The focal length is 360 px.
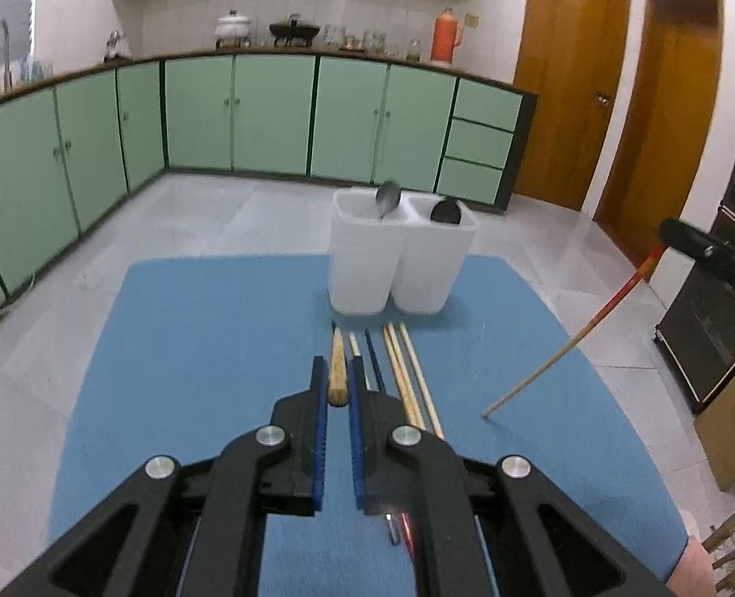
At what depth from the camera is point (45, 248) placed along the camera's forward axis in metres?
0.984

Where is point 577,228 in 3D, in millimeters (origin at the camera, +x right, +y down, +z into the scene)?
(1540, -487, 2220)

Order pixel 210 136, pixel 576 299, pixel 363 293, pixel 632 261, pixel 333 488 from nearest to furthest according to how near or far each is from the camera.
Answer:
pixel 333 488 → pixel 363 293 → pixel 576 299 → pixel 210 136 → pixel 632 261

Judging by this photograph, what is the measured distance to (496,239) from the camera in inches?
70.58

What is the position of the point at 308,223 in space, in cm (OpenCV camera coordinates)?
(-27.2, -34.8, 160.8)

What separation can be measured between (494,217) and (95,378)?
6.965 feet

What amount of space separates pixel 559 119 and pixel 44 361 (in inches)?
125.21

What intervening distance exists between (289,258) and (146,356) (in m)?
0.235

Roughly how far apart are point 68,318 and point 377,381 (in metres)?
1.180

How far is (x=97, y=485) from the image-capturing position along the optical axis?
0.193 meters

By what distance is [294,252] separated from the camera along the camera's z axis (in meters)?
1.408

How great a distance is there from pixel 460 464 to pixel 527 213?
2449mm

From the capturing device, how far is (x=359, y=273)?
1.187 feet

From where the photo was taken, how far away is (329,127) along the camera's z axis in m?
1.763

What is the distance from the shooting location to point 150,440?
0.240 metres

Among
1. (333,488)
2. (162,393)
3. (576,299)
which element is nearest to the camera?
(333,488)

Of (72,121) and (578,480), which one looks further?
(72,121)

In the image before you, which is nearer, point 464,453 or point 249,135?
point 464,453

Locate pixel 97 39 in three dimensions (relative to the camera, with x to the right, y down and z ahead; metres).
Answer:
(-1.655, -1.622, 1.263)

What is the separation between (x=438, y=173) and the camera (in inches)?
75.15

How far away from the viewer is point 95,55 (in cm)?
131.8

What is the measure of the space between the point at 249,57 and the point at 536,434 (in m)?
2.011

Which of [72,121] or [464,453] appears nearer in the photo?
[464,453]
